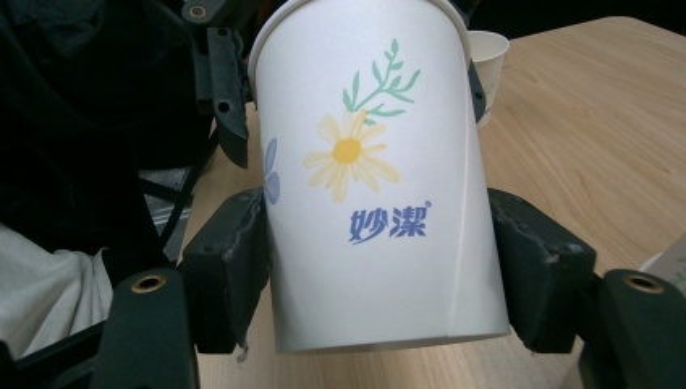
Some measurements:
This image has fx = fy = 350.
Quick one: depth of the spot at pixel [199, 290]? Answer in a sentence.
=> In this image, the depth of the spot at pixel [199, 290] is roughly 2.6 inches.
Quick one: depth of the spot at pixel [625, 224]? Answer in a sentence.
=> In this image, the depth of the spot at pixel [625, 224] is roughly 9.9 inches.
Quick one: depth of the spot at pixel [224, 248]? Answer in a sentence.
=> In this image, the depth of the spot at pixel [224, 248] is roughly 2.6 inches.
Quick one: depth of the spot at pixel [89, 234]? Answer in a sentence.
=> In this image, the depth of the spot at pixel [89, 234] is roughly 14.0 inches.
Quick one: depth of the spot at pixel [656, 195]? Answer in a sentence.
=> In this image, the depth of the spot at pixel [656, 195] is roughly 10.4 inches.
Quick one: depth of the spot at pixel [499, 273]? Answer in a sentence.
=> In this image, the depth of the spot at pixel [499, 273] is roughly 3.1 inches.
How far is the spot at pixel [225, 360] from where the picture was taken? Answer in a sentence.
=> From the lens, the spot at pixel [225, 360] is about 9.1 inches away.
